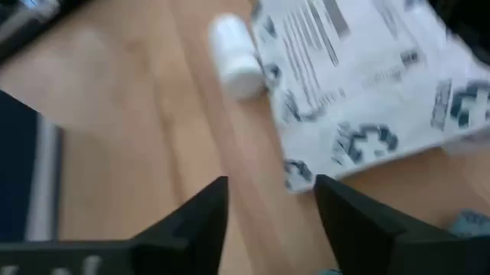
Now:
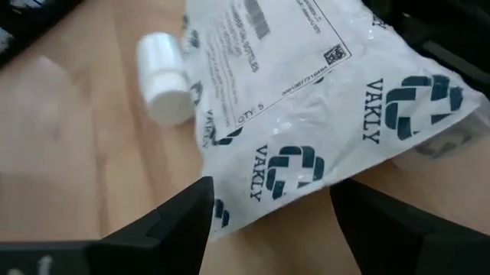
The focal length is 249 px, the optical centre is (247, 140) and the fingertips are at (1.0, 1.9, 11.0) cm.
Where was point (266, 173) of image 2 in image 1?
[348, 144]
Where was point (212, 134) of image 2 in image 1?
[294, 111]
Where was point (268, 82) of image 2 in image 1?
[348, 74]
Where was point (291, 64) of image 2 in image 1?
[370, 62]
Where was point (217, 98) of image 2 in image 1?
[297, 82]
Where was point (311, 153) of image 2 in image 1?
[386, 131]
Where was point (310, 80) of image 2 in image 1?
[387, 74]
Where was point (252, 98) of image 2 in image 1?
[333, 85]
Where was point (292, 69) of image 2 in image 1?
[371, 65]
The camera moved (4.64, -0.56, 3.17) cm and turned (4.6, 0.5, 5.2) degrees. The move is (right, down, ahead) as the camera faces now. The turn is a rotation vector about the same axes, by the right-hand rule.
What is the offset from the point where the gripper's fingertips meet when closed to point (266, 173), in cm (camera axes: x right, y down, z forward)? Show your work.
Match in image 1: (348, 144)
Lens distortion: small
With the camera's turn undone = (348, 144) rotated by (-4.6, -0.5, -5.2) degrees = (347, 155)
Parallax in x = 347 - 266 = 81 px
Pixels from centre = 347 - 247 = 100 px
Depth = (focal length · move right - pixels from centre · move ahead) / parallax = (249 · 4.64 - 100 · 3.17) / 81 = (1155.36 - 317) / 81 = 838.36 / 81 = 10.4 cm
Right of the camera = (x - centre x) · depth / focal length = (266 - 247) · 10.4 / 249 = 0.8 cm
Down from the camera = (y - centre y) · depth / focal length = (173 - 140) · 10.4 / 249 = 1.4 cm
From the fingertips = (right, down, depth) - fingertips = (0.8, 1.4, 10.4) - (1.0, 1.9, 11.0) = (-0.2, -0.5, -0.6) cm
Would closing now pinch that exact spot? yes
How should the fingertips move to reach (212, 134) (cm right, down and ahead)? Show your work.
Match in image 1: (294, 111)
Lens distortion: small
With the camera's turn undone = (294, 111) rotated by (-4.6, -0.5, -5.2) degrees = (290, 127)
Parallax in x = 290 - 212 = 78 px
Pixels from centre = 290 - 247 = 43 px
Depth = (focal length · move right - pixels from centre · move ahead) / parallax = (249 · 4.64 - 43 · 3.17) / 78 = (1155.36 - 136.31) / 78 = 1019.05 / 78 = 13.1 cm
Right of the camera = (x - centre x) · depth / focal length = (212 - 247) · 13.1 / 249 = -1.8 cm
Down from the camera = (y - centre y) · depth / focal length = (134 - 140) · 13.1 / 249 = -0.3 cm
From the fingertips = (right, down, depth) - fingertips = (-1.8, -0.3, 13.1) - (1.0, 1.9, 11.0) = (-2.8, -2.2, 2.1) cm
Would closing now pinch that exact spot? no
